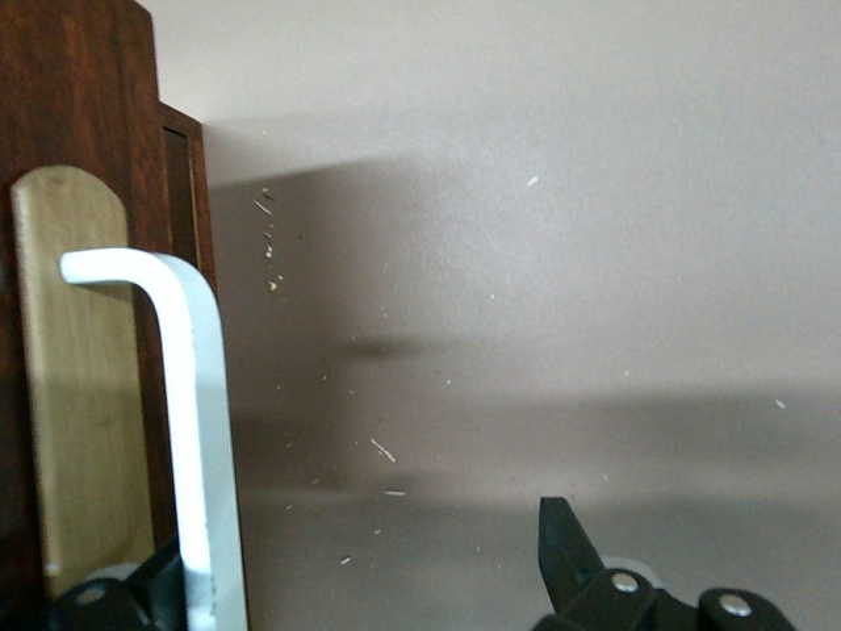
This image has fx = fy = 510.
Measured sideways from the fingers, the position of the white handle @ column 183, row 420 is 4.4 centimetres to the left.
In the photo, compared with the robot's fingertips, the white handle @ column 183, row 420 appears higher.
